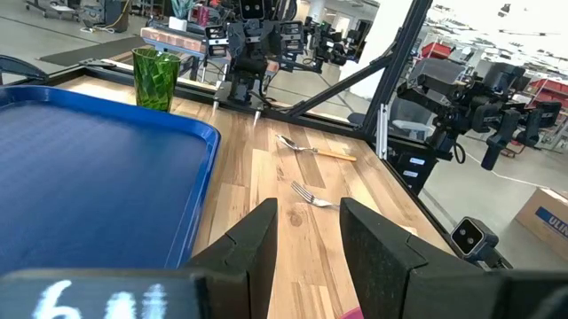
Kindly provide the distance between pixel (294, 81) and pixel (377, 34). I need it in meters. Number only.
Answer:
1.60
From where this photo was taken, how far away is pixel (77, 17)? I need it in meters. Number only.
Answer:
4.58
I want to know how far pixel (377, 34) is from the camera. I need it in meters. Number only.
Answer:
4.31
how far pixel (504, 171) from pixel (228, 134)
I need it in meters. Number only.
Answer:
4.65
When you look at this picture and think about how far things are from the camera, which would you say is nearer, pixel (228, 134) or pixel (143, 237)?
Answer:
pixel (143, 237)
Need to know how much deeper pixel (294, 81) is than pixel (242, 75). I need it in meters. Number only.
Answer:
3.15
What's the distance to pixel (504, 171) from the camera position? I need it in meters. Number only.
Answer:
3.99
